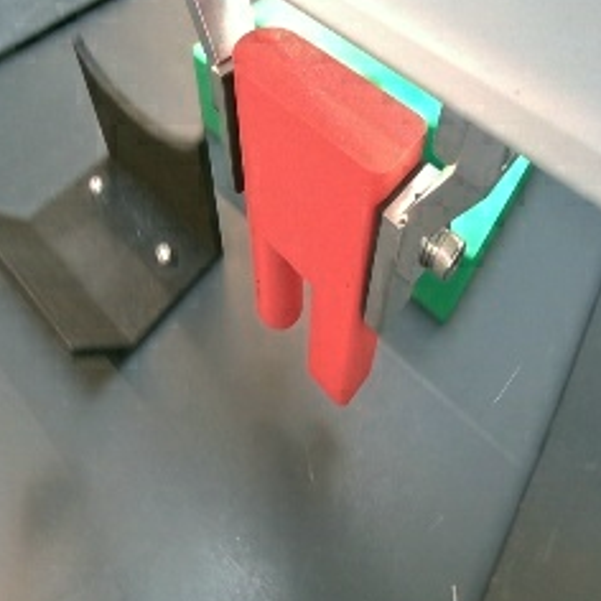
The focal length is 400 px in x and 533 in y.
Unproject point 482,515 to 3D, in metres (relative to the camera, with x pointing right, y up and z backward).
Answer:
(0.094, -0.083, -0.204)

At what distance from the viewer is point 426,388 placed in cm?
23.5

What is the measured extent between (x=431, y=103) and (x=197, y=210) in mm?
168

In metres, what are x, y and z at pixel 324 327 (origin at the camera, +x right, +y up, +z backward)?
(0.009, -0.008, -0.155)

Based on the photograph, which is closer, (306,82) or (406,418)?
(306,82)

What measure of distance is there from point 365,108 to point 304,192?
2.7 cm

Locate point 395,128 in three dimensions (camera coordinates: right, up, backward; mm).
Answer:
(25, 34, -105)

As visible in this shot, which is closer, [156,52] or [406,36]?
[406,36]

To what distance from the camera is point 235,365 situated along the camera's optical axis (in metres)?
0.238

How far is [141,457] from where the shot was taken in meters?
0.211

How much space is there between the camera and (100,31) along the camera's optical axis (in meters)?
0.396

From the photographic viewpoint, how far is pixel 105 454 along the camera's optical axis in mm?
211

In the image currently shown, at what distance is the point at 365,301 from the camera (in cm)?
13.5

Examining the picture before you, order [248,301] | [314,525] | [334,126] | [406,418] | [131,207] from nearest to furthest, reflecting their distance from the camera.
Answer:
[334,126]
[314,525]
[406,418]
[248,301]
[131,207]

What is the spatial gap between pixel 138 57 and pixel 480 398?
0.370 metres

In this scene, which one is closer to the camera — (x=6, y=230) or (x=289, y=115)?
(x=289, y=115)

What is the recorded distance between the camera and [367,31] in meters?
0.080

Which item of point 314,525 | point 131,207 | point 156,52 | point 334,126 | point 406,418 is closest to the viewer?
point 334,126

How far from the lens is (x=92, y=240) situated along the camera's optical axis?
0.267 metres

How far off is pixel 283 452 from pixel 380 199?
14.0 cm

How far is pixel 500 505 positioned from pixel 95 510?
209 mm

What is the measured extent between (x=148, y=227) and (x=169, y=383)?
0.297 feet

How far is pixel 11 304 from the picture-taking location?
0.823 ft
